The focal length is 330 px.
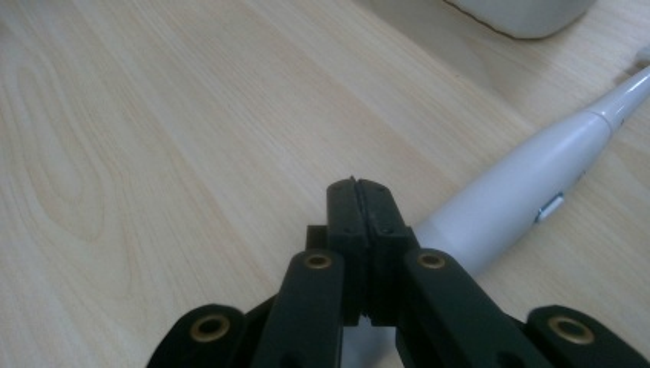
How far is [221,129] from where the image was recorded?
0.521ft

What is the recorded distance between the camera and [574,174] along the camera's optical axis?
0.421 feet

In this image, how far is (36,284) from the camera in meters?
0.13

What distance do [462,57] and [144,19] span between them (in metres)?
0.18

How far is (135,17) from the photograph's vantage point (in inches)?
7.86

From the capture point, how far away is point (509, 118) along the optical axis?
0.494 feet

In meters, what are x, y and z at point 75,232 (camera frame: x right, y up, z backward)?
(-0.105, -0.021, -0.140)

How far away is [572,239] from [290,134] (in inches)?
4.80

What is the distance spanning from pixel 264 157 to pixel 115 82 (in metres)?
0.10

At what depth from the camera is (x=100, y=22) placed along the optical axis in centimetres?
20.0

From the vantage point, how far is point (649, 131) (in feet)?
0.47

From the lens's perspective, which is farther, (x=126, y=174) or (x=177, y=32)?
(x=177, y=32)

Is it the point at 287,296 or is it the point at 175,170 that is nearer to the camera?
the point at 287,296

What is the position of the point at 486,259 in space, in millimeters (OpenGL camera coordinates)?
(54, -25, -111)

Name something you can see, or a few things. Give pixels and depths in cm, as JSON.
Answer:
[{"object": "toothbrush", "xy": [528, 190], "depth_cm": 12.2}]

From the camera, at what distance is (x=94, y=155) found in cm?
15.7

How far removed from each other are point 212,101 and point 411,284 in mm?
139
